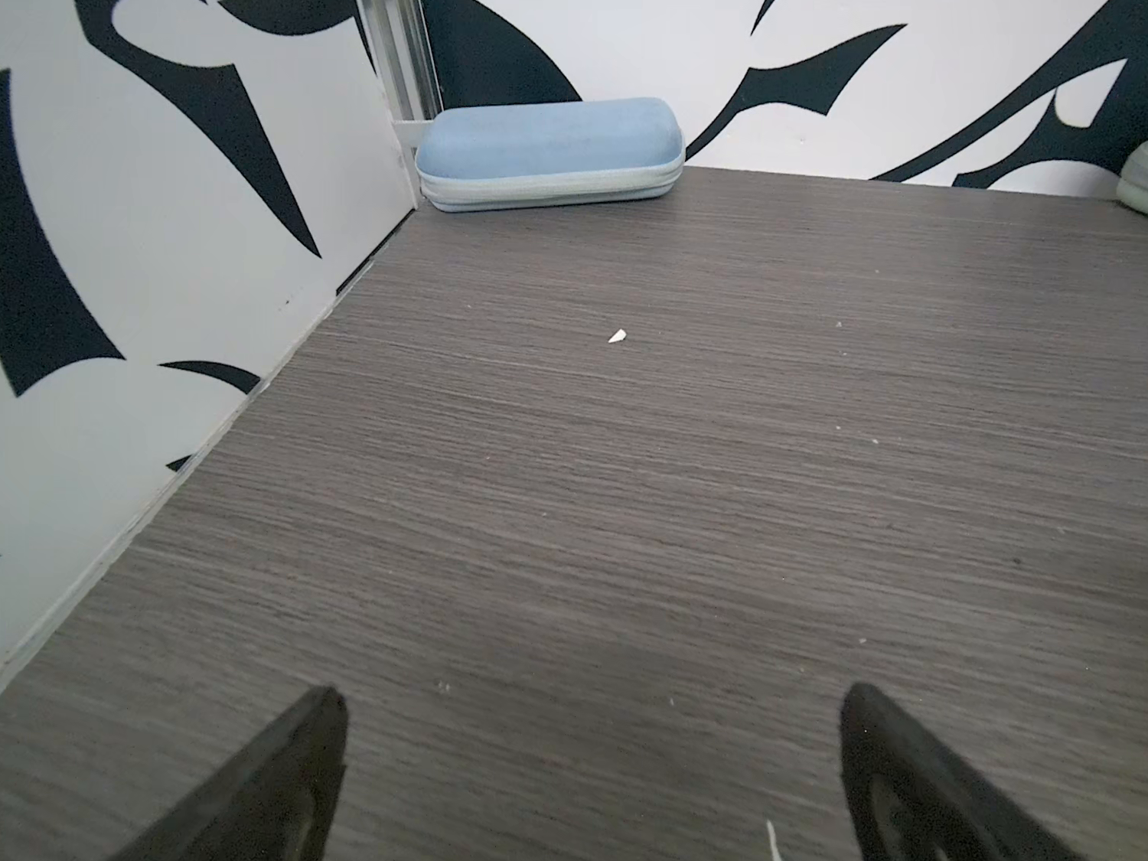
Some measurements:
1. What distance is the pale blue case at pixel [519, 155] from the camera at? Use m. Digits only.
0.328
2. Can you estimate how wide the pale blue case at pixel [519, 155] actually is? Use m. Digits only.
0.068
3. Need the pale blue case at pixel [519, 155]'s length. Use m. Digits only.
0.174
